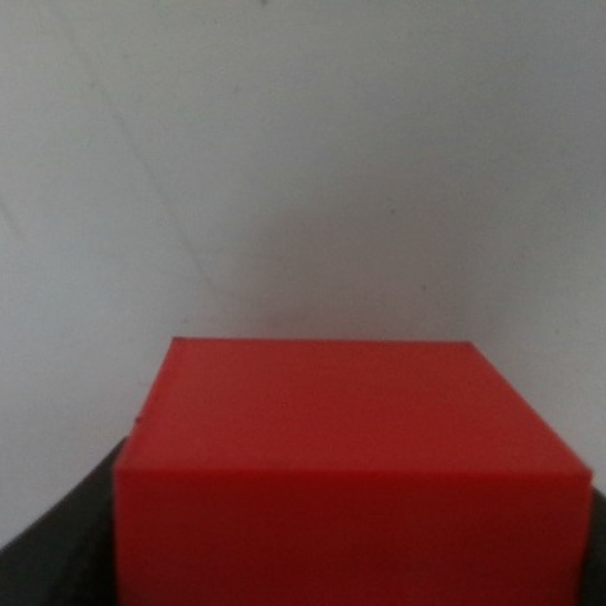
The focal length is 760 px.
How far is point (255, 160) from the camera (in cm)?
13.8
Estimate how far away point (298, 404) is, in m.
0.104
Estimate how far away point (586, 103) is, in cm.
13.8
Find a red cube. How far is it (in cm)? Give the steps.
Location: (349, 470)
Opposite edges: (115, 472), (590, 472)
Span in the image = 590 − 115 = 475 px
Physical span ≈ 5.4 cm
Distance from the camera = focal length × physical span / span in the image = 760 × 5.4 / 475 = 8.6 cm
